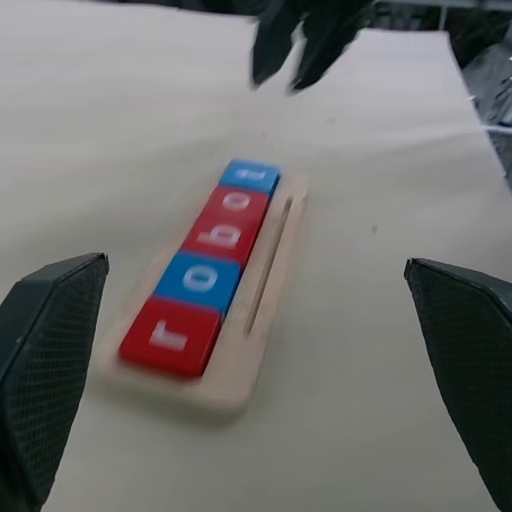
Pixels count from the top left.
Do you know how wide the block seen at 170,337 is? In cm, please. Return JSON.
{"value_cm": 3.4}
Roughly how far is the block seen at 170,337 from the blue tile seen at 243,174 in the actual scene? In cm, please. Return JSON.
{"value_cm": 13.3}
Which is further into the scene, the blue tile seen at 243,174 or the block seen at 170,337? Return JSON.
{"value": "blue tile"}
